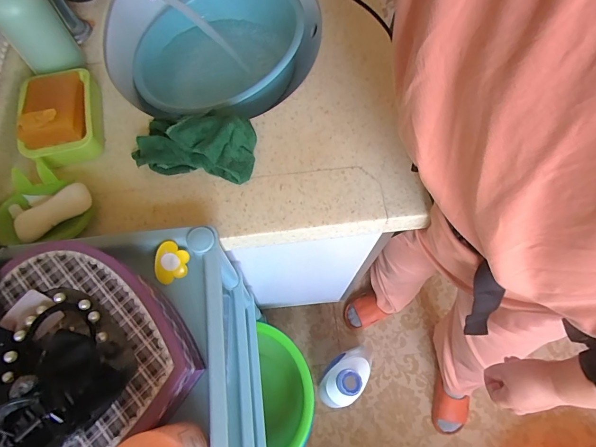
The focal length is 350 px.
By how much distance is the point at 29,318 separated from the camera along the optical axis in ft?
0.947

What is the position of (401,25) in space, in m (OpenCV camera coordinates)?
(0.083, -0.159, 0.280)

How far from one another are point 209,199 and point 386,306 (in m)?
0.835

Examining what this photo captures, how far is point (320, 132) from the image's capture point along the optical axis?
0.476m

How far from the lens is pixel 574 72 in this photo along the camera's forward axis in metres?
0.188

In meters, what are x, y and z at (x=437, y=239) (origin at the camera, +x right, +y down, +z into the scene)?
(0.168, 0.019, 0.418)

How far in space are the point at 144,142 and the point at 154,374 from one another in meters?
0.294

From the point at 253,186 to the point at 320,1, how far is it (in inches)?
14.09

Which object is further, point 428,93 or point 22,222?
point 22,222

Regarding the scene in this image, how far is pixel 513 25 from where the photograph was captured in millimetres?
199

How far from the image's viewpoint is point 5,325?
0.292m

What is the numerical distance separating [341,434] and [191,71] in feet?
3.465

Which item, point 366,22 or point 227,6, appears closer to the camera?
point 366,22

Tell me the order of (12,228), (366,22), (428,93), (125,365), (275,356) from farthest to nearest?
(275,356)
(366,22)
(12,228)
(125,365)
(428,93)

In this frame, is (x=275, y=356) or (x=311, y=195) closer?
(x=311, y=195)

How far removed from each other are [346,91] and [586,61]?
0.348 metres

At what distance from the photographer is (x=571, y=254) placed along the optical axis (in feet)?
0.840

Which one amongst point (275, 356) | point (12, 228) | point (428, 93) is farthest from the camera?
point (275, 356)

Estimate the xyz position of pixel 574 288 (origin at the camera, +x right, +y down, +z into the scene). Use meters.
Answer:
(0.227, 0.053, 0.286)

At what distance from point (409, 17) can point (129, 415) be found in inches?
14.74

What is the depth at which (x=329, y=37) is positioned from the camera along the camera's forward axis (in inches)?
21.59

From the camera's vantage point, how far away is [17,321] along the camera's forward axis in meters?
0.293

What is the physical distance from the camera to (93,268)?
0.309 metres
